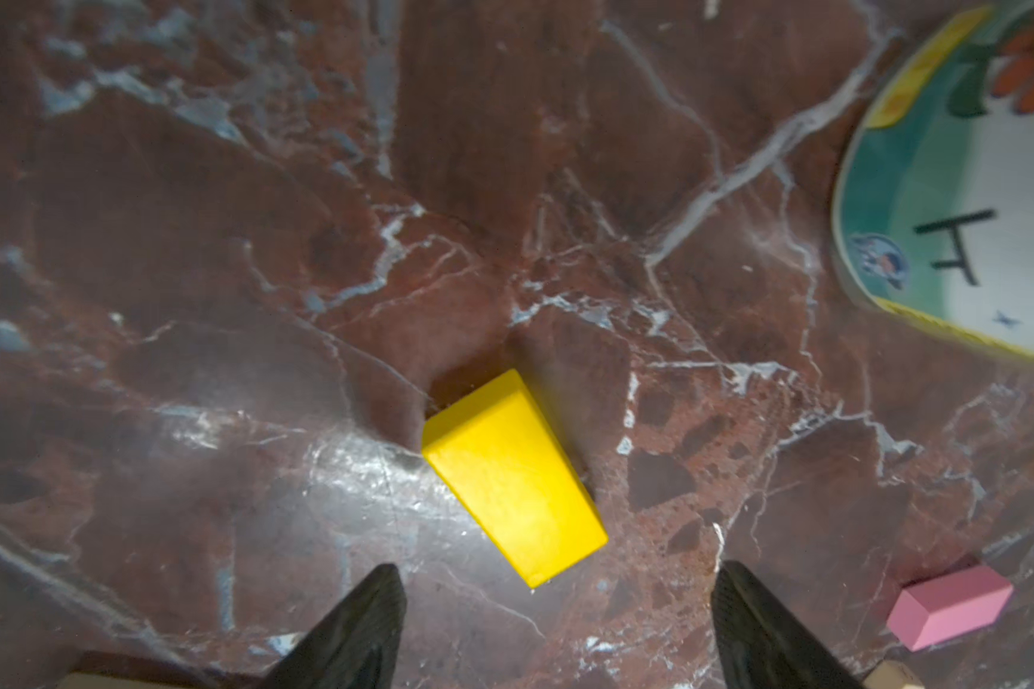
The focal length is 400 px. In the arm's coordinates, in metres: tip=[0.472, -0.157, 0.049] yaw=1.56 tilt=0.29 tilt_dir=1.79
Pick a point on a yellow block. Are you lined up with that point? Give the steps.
Yellow block: at (512, 478)
Going straight down, the gripper lands at: (538, 516)
Offset right in the picture ≈ -0.006 m
Offset up in the picture ≈ 0.014 m
Picture right, in the arm's axes = (cos(yaw), sin(yaw)) = (cos(1.56), sin(1.56)) = (0.011, 1.000)
Picture up, in the arm's axes = (-sin(yaw), cos(yaw)) = (-1.000, 0.011)
Move = offset right · picture right + offset up · picture up = -0.006 · (0.011, 1.000) + 0.014 · (-1.000, 0.011) = (-0.014, -0.006) m
Target = tip + move = (0.472, -0.157) + (-0.014, -0.006) = (0.458, -0.163) m
Length of the move = √((-0.014)² + (-0.006)²) = 0.015 m
Lined up (within 0.02 m)? 0.015 < 0.02, so yes
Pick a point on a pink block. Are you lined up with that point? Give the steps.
Pink block: at (947, 605)
Going straight down, the gripper lands at: (538, 516)
Offset right in the picture ≈ 0.217 m
Offset up in the picture ≈ -0.112 m
Picture right, in the arm's axes = (cos(yaw), sin(yaw)) = (cos(1.56), sin(1.56)) = (0.011, 1.000)
Picture up, in the arm's axes = (-sin(yaw), cos(yaw)) = (-1.000, 0.011)
Move = offset right · picture right + offset up · picture up = 0.217 · (0.011, 1.000) + (-0.112) · (-1.000, 0.011) = (0.114, 0.216) m
Target = tip + move = (0.472, -0.157) + (0.114, 0.216) = (0.586, 0.059) m
Length of the move = √(0.114² + 0.216²) = 0.244 m
Lined up (within 0.02 m)? 0.244 ≥ 0.02, so no
